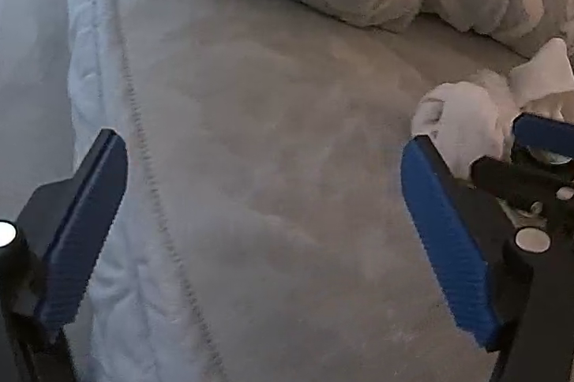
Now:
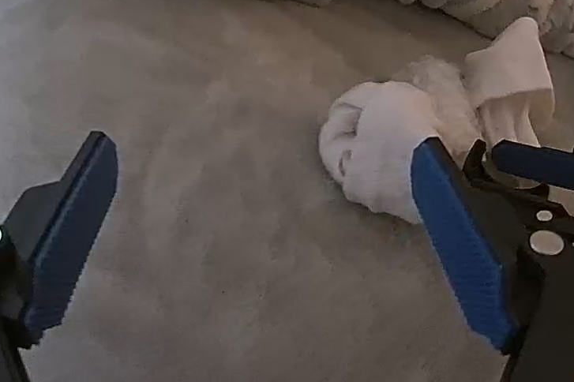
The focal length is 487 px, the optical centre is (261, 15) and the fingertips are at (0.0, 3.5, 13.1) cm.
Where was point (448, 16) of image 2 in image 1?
[495, 40]
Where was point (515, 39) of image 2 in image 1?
[549, 54]
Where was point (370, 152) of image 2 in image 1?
[451, 131]
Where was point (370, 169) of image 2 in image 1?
[451, 143]
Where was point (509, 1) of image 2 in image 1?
[543, 27]
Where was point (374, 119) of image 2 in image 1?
[453, 108]
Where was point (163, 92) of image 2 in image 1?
[298, 92]
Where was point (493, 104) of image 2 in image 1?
[533, 104]
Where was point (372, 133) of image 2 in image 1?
[452, 118]
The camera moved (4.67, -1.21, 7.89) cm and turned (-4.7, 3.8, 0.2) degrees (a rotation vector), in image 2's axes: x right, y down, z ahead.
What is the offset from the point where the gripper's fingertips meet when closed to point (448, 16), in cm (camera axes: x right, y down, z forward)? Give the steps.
In image 1: (495, 40)
Lens distortion: too large to triangulate
Depth ≈ 34.7 cm
Right of the camera ≈ 14.1 cm
Down from the camera ≈ 0.0 cm
From the fingertips = (right, down, depth) - fingertips = (14.1, 0.0, 34.7) - (0.0, 3.5, 13.1) = (14.1, -3.5, 21.6) cm
Would the fingertips close on that exact spot? no
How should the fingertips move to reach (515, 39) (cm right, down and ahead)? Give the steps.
In image 1: (549, 54)
Lens distortion: too large to triangulate
Depth ≈ 26.4 cm
Right of the camera ≈ 15.3 cm
Down from the camera ≈ 1.4 cm
From the fingertips = (right, down, depth) - fingertips = (15.3, 1.4, 26.4) - (0.0, 3.5, 13.1) = (15.3, -2.1, 13.3) cm
Would the fingertips close on that exact spot? no
